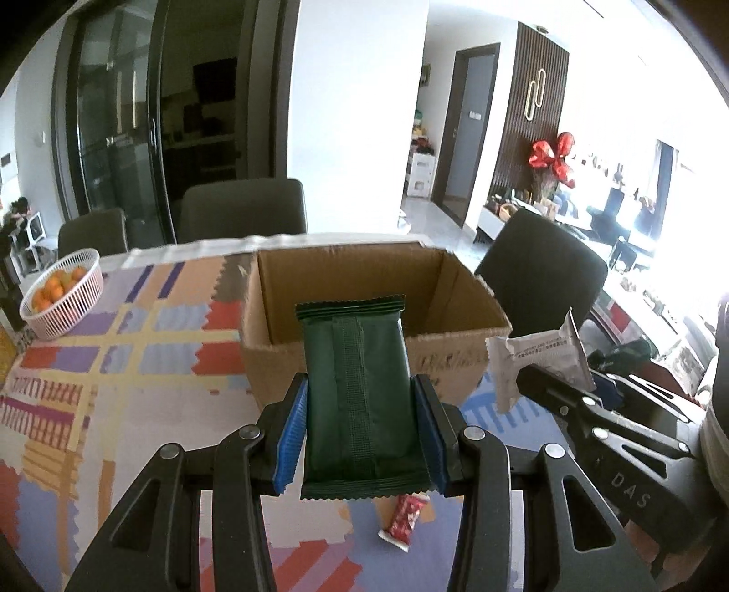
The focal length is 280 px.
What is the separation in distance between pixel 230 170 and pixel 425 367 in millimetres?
3328

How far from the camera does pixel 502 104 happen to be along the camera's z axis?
5.629ft

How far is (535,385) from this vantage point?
125 mm

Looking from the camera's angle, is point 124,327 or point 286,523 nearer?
point 286,523

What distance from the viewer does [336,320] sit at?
127mm

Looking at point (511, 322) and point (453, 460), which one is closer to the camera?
point (453, 460)

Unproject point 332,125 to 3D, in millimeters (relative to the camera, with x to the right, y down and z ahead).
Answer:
(-133, -854, 1091)

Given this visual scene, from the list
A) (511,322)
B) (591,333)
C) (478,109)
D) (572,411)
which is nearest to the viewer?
(572,411)

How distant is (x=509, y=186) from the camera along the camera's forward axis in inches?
85.57

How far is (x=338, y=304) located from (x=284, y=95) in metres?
1.296

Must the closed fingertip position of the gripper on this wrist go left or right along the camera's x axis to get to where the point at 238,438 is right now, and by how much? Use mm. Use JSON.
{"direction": "left", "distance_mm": 37}

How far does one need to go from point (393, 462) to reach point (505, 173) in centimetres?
271.6

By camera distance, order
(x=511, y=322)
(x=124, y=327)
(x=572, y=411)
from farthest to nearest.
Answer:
(x=511, y=322), (x=124, y=327), (x=572, y=411)

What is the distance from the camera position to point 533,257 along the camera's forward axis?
68.3 cm

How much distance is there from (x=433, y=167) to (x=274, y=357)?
3.652 metres

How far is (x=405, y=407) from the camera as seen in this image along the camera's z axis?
10.7 cm

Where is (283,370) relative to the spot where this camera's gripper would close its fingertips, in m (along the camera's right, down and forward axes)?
(-0.058, 0.010, 0.069)

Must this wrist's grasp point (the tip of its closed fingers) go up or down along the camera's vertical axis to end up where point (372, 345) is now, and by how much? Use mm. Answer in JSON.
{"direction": "up", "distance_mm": 19}

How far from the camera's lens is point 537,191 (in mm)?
2108

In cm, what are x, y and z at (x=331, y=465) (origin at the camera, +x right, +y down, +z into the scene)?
(-1.1, 6.0, 9.6)

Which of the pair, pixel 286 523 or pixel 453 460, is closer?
pixel 453 460

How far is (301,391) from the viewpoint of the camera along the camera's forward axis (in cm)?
10.3

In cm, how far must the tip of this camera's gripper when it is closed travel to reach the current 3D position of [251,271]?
17.6

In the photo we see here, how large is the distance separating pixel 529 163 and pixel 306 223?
236.7 centimetres

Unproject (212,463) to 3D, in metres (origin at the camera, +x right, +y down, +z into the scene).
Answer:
(-0.045, 0.046, 0.066)

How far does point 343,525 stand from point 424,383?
21.1 centimetres

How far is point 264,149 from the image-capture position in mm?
1222
